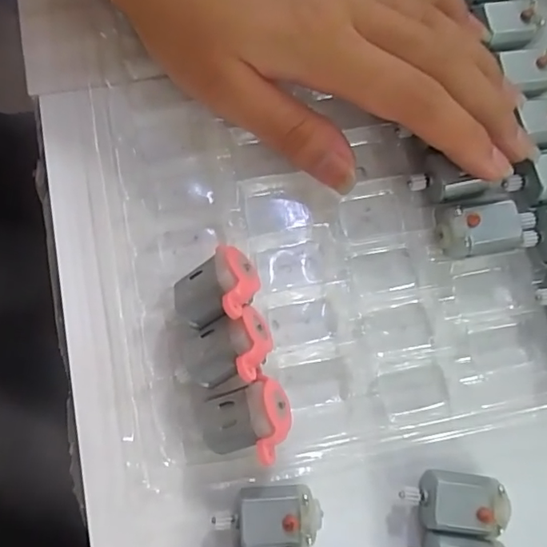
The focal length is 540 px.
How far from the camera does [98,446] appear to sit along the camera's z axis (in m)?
0.187

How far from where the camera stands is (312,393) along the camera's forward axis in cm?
19.7

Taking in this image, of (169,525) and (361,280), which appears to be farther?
(361,280)

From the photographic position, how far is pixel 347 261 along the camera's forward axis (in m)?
0.210

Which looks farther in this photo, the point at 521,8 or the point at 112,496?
the point at 521,8

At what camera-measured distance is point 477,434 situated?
0.199 metres

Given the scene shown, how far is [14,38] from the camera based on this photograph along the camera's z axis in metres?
1.096

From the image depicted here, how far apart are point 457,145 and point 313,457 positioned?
0.121 m

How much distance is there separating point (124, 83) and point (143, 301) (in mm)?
92

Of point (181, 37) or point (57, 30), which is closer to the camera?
point (181, 37)

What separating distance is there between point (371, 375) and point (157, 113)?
0.133m

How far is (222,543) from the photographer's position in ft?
0.600

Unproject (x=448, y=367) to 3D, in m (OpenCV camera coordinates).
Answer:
(0.065, 0.035, 0.203)

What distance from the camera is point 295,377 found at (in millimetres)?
199

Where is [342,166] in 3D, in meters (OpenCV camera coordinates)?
(0.024, -0.038, 0.195)

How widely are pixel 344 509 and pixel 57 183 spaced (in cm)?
16.5

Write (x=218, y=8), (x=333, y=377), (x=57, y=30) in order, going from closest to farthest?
(x=218, y=8), (x=333, y=377), (x=57, y=30)

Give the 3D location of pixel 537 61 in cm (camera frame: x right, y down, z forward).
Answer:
(10.4, -8.4, 22.2)

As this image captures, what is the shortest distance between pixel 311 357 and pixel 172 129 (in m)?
0.106

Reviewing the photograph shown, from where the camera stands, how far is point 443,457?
0.197 m

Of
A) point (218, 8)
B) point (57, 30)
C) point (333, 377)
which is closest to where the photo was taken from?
point (218, 8)

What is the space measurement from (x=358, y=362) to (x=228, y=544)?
3.10 inches

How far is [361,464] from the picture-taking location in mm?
194
